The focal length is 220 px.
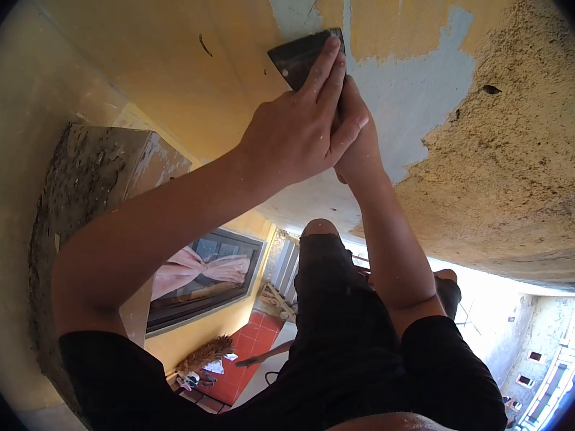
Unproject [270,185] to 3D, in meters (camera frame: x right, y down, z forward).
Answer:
(-0.014, -0.026, 0.191)

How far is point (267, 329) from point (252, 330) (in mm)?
184

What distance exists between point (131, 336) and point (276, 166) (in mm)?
321

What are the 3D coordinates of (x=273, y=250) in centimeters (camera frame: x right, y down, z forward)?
(-15.8, 38.6, 243.5)

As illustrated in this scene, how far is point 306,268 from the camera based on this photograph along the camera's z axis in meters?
0.605

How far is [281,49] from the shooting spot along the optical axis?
189mm

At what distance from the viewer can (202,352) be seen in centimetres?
114.3

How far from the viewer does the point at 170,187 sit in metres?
0.168

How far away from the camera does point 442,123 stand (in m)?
0.229

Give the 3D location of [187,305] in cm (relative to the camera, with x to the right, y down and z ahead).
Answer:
(-59.2, 54.0, 114.5)

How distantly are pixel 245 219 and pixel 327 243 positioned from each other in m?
0.956

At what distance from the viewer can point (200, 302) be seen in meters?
1.293

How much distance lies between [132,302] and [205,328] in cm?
119.0

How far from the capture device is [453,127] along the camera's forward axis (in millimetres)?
223

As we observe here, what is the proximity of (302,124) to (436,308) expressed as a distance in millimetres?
314

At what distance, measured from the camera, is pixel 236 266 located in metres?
1.895

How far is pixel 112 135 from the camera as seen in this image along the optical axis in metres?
0.224
